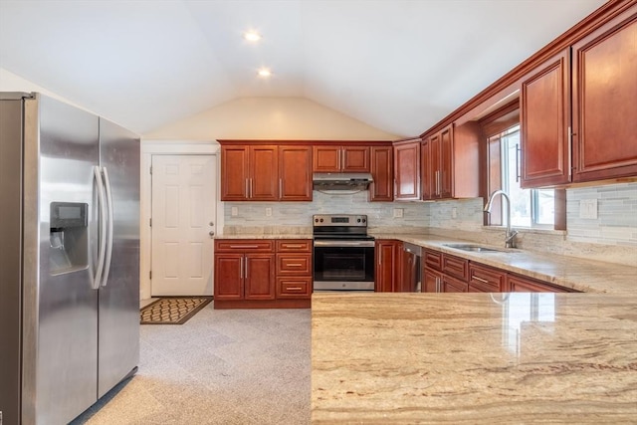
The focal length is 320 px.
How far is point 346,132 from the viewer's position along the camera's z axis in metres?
4.54

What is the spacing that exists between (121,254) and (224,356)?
115cm

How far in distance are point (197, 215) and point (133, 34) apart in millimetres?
2398

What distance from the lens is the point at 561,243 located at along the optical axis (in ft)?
7.26

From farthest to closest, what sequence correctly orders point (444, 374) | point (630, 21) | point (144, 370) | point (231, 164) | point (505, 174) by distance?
1. point (231, 164)
2. point (505, 174)
3. point (144, 370)
4. point (630, 21)
5. point (444, 374)

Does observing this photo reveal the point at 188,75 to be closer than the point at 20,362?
No

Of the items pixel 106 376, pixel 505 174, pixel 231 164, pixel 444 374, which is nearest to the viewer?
pixel 444 374

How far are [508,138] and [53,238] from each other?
359 cm

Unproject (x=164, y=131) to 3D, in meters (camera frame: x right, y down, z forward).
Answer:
(-2.13, -1.12, 4.48)

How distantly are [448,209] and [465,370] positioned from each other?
12.3 ft

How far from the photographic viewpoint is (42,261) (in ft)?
4.95

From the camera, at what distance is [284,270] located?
153 inches

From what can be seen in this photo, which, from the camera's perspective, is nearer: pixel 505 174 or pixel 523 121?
pixel 523 121

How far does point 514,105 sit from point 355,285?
243cm

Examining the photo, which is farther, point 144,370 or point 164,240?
point 164,240

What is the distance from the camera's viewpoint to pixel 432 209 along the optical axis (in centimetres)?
451

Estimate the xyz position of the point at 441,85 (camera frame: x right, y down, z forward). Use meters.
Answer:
(1.08, -1.12, 2.85)

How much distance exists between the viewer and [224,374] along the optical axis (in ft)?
7.58

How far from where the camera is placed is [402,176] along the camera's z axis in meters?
4.14

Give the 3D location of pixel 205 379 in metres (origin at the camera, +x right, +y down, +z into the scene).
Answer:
(-0.78, 1.16, 2.24)

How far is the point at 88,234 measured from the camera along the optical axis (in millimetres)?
1777

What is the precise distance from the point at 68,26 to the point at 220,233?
2.73m

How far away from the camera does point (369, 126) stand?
4535mm
